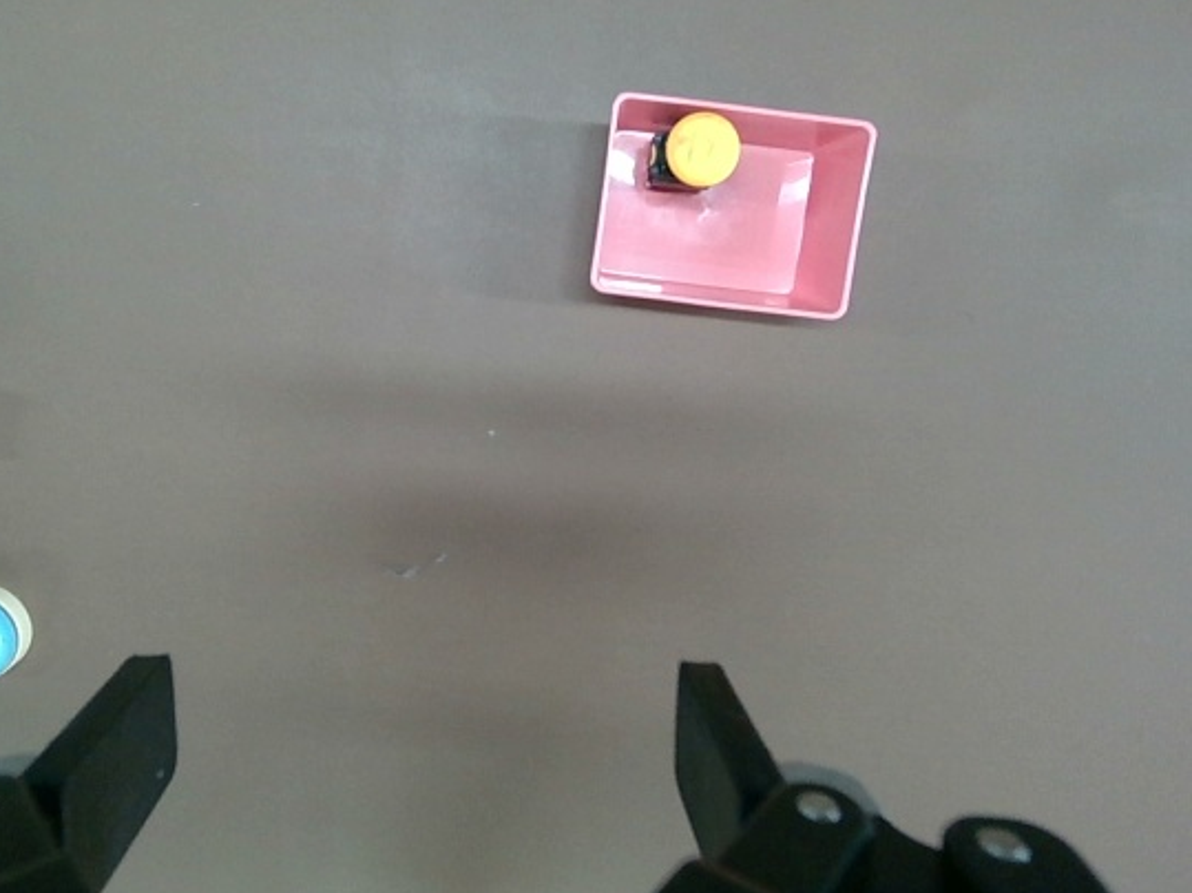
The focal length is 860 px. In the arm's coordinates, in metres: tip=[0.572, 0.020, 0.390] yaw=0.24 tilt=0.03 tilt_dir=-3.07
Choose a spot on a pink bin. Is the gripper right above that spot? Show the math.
Pink bin: at (839, 239)
Spot straight below the gripper: (482, 397)
Offset right in the picture ~ 0.207 m
Offset up in the picture ~ 0.096 m
Picture right, in the arm's axes = (cos(yaw), sin(yaw)) = (cos(0.24), sin(0.24)) = (0.971, 0.238)
Picture up, in the arm's axes = (-sin(yaw), cos(yaw)) = (-0.238, 0.971)
Move = offset right * picture right + offset up * picture up = 0.207 * (0.971, 0.238) + 0.096 * (-0.238, 0.971) = (0.178, 0.142) m
Target = tip + move = (0.572, 0.020) + (0.178, 0.142) = (0.750, 0.162) m
Distance to move = sqrt(0.178**2 + 0.142**2) = 0.228 m
Lined up (within 0.02 m)? 0.228 >= 0.02, so no
